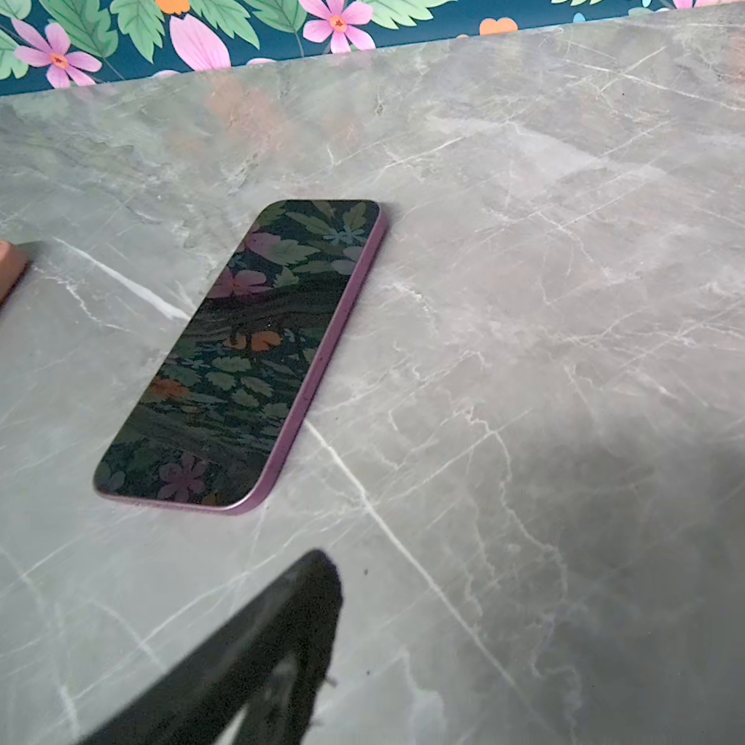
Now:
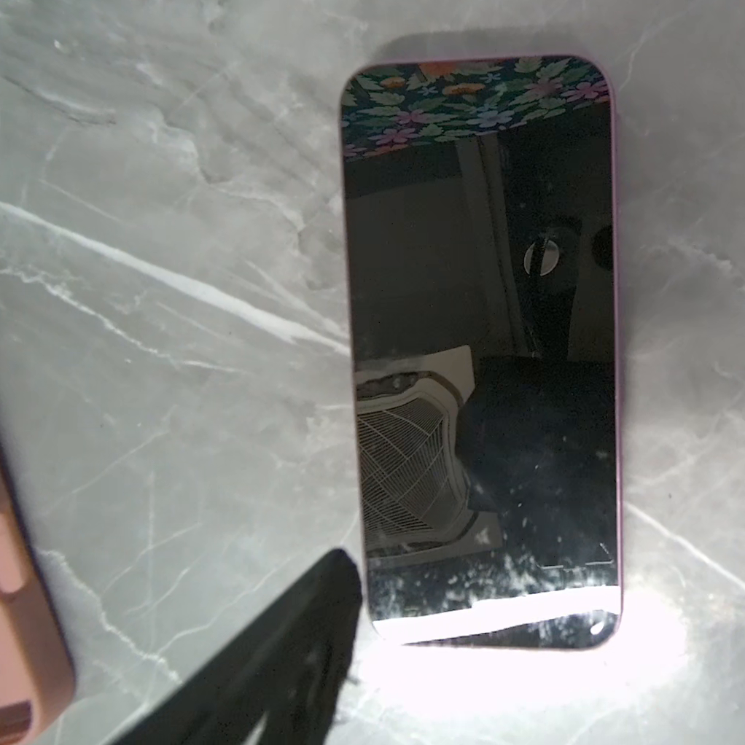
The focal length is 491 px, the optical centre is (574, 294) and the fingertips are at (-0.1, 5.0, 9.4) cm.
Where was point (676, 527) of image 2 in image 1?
[331, 440]
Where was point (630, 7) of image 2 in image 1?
[413, 198]
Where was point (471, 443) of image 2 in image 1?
[222, 383]
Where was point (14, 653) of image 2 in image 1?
out of view
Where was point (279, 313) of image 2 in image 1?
[174, 304]
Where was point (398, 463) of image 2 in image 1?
[179, 387]
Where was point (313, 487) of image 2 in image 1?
[122, 398]
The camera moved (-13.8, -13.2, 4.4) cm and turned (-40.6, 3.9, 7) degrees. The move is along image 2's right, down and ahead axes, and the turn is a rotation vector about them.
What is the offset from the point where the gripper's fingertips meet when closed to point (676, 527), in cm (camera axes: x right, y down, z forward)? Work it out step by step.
Same point in image 1: (331, 440)
Lens distortion: small
With the camera's turn undone = (331, 440) rotated by (40.6, -3.9, -7) degrees = (278, 109)
Parallax in y = 109 - 527 = -418 px
Pixels from centre = 109 - 294 = -185 px
Depth = (focal length · move down - pixels from centre · move ahead) / parallax = (491 · (-13.2) - (-185) · 4.4) / (-418) = (-6481.2 - (-814)) / (-418) = -5667.2 / (-418) = 13.6 cm
Right of the camera ≈ 2.8 cm
Down from the camera ≈ 6.1 cm
Offset = (right, down, depth) - fingertips = (2.8, 6.1, 13.6) - (-0.1, 5.0, 9.4) = (2.9, 1.1, 4.2) cm
If I closed now, would that point be between the fingertips? no
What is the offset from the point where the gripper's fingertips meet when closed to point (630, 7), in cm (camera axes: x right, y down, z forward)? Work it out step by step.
Same point in image 1: (413, 198)
Lens distortion: small
With the camera's turn undone = (413, 198) rotated by (40.6, -3.9, -7) degrees = (223, -295)
Parallax in x = 223 - 630 = -407 px
Pixels from centre = 223 - 574 = -351 px
Depth = (focal length · move right - pixels from centre · move ahead) / parallax = (491 · (-13.8) - (-351) · 4.4) / (-407) = (-6775.8 - (-1544.4)) / (-407) = -5231.4 / (-407) = 12.9 cm
Right of the camera ≈ 1.4 cm
Down from the camera ≈ -7.1 cm
Offset = (right, down, depth) - fingertips = (1.4, -7.1, 12.9) - (-0.1, 5.0, 9.4) = (1.5, -12.1, 3.5) cm
If I closed now, would that point be between the fingertips? no
